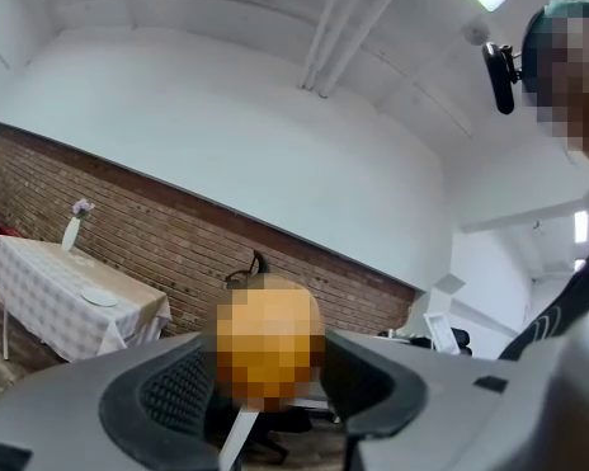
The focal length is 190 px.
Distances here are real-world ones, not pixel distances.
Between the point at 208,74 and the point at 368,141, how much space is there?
163.4 centimetres

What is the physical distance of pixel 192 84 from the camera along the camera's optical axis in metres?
1.258

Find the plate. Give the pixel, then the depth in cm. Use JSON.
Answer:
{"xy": [98, 297], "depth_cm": 50.9}

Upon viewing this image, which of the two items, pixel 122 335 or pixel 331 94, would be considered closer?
pixel 122 335

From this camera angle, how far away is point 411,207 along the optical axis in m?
1.822

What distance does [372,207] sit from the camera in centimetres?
164.4

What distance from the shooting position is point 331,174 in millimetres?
1552

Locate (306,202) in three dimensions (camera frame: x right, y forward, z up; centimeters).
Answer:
(9.3, 143.7, 24.8)

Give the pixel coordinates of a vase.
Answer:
(72,229)

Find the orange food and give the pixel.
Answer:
(268, 333)

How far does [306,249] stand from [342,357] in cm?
145.5

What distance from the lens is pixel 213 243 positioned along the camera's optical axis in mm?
1300

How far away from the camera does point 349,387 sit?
6.7cm

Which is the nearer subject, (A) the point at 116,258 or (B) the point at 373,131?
(A) the point at 116,258

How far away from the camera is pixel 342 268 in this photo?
1.609 m

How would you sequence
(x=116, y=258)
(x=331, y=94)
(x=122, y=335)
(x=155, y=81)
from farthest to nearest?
(x=331, y=94) → (x=155, y=81) → (x=116, y=258) → (x=122, y=335)

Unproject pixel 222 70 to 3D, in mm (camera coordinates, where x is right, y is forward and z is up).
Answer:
(-613, 1369, 1542)

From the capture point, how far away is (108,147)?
0.980m

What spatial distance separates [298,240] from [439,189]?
1.913 m

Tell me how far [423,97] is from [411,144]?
1.797 feet
